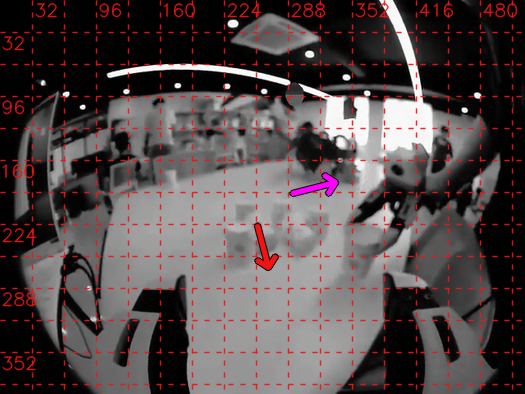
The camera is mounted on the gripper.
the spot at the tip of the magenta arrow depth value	96.0 cm.
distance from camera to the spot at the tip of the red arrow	34.6 cm.
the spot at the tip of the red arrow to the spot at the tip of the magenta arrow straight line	74.5 cm.
